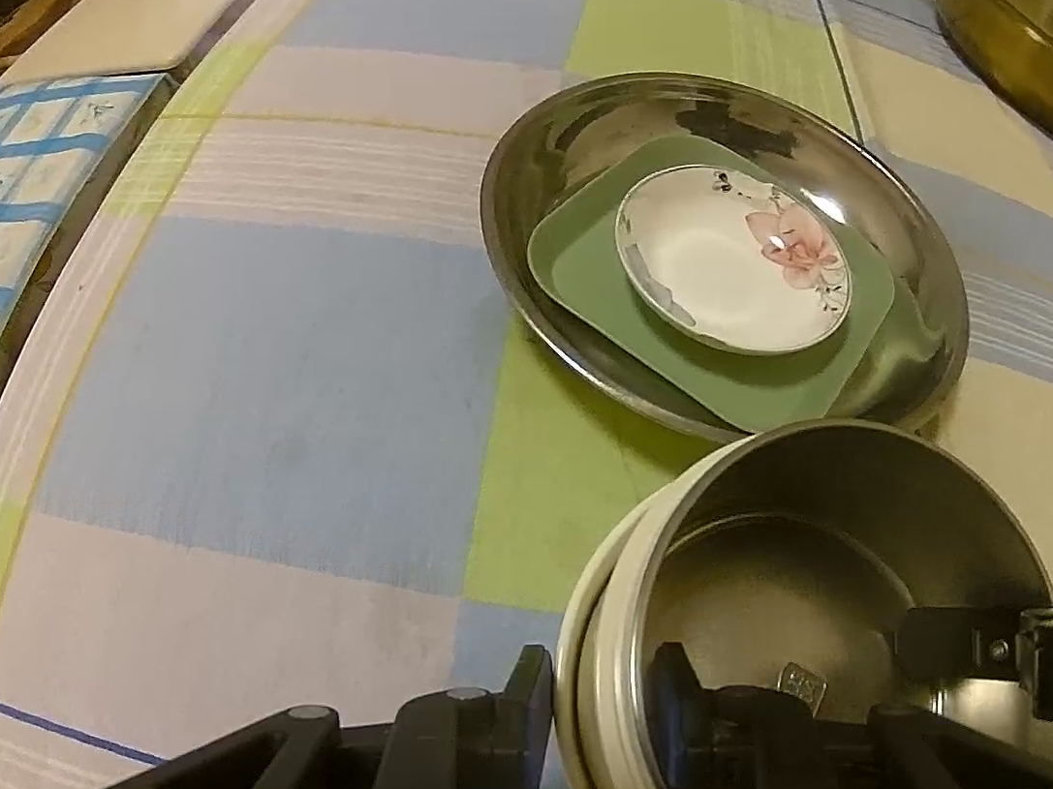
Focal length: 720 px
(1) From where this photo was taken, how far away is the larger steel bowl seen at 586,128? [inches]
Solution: 11.8 in
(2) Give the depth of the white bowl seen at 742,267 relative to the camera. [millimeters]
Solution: 310 mm
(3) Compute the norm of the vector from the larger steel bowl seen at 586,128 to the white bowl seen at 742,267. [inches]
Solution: 3.8 in
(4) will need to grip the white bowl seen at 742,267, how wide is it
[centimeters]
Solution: 10.6 cm
